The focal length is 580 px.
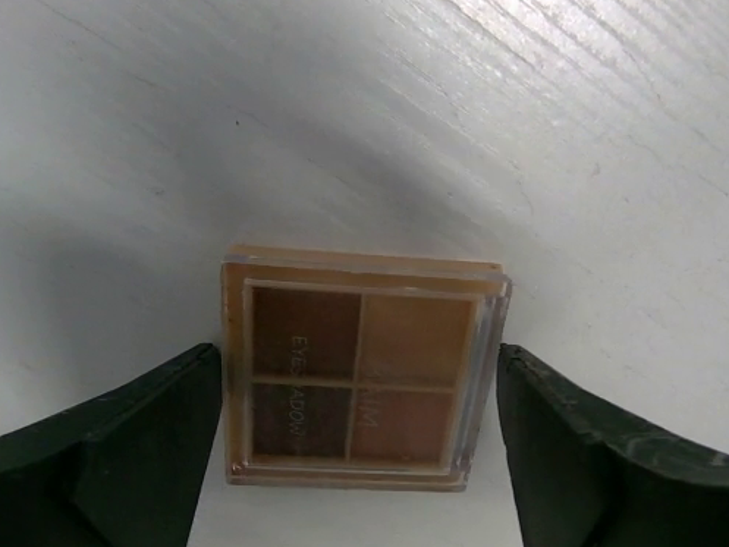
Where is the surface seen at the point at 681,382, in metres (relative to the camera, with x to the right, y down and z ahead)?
(0.090, 0.031, 0.159)

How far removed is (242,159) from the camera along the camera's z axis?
0.13 meters

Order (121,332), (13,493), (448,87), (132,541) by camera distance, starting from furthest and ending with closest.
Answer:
(121,332)
(448,87)
(132,541)
(13,493)

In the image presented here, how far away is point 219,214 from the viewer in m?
0.13

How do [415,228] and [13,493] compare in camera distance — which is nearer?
[13,493]

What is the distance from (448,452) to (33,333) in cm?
11.3

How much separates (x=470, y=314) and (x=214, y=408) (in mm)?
67

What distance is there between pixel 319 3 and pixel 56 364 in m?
0.11

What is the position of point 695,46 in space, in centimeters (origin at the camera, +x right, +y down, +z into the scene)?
(7.0, -4.8, 12.1)

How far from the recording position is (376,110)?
0.407 feet

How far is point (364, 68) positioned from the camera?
120 millimetres

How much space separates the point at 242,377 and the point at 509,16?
0.10m

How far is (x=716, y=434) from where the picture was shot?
16.9cm

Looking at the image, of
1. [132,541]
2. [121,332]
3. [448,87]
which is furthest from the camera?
[121,332]

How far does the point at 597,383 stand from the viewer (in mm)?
158

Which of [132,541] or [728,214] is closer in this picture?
[132,541]

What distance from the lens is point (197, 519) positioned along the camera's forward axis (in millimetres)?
174

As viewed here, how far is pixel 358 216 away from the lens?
0.13 meters

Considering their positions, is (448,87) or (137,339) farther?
(137,339)

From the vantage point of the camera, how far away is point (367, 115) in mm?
124

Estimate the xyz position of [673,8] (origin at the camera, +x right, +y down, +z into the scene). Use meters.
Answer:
(0.064, -0.055, 0.117)

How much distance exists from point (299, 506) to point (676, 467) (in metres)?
0.13
